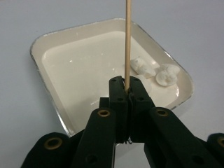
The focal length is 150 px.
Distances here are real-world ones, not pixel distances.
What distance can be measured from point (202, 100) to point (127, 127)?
14.8 cm

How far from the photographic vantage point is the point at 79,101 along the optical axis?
15.9 cm

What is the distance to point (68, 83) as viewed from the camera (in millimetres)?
169

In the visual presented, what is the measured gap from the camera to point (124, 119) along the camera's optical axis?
0.077 metres

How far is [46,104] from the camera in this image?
0.501 ft

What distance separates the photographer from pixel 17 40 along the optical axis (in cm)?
19.4

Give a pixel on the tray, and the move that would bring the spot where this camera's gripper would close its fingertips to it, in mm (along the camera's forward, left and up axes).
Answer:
(45, 59), offset (68, 88, 38)

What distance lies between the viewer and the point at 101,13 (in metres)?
0.258

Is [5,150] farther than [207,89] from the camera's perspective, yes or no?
No

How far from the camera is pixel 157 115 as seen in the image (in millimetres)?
68

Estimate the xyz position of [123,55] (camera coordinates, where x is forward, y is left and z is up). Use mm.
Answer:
(207, -16, 38)

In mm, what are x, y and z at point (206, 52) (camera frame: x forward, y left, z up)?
(243, -151, 51)

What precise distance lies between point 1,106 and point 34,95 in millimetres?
31

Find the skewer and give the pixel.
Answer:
(127,42)

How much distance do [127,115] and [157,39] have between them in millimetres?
195

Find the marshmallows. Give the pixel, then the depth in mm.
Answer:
(167, 75), 180 mm

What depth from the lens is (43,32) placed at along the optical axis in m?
0.211

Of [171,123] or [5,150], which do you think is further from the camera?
[5,150]

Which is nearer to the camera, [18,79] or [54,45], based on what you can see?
[18,79]

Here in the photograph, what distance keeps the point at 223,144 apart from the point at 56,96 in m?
0.139
